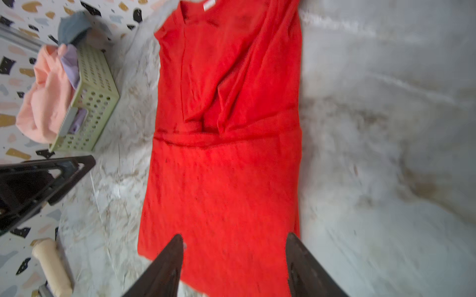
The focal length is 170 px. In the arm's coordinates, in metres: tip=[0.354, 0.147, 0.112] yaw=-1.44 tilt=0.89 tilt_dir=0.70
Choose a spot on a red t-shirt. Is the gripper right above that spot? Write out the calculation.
Red t-shirt: pixel (222, 194)
Going straight down, the gripper lands at: (279, 220)
Offset right in the image ≈ -0.069 m
Offset up in the image ≈ 0.022 m
Image right, in the arm's axes = (cos(yaw), sin(yaw)) = (cos(-1.44), sin(-1.44)) = (0.130, -0.991)
Image up, in the arm's axes = (-sin(yaw), cos(yaw)) = (0.991, 0.130)
Move = offset right × image right + offset up × image up = -0.069 × (0.130, -0.991) + 0.022 × (0.991, 0.130) = (0.013, 0.071) m
Goal = tip + move = (0.354, 0.147) + (0.013, 0.071) = (0.367, 0.218) m
Distance to move = √(0.013² + 0.071²) = 0.072 m
Lined up (within 0.02 m)? 0.072 ≥ 0.02, so no
